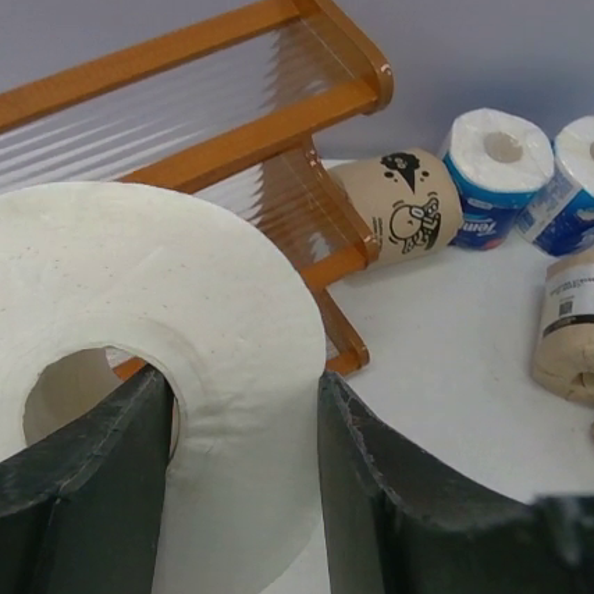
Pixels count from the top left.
[request] Packing a shelf left to right in the order shown in the photo, does the brown roll located at (399, 187) go in after or before the white roll located at (498, 155)?
[reply] before
[request] If this photo were mirrored left to right, would the brown roll located at (399, 187) end up on the right half?
[reply] no
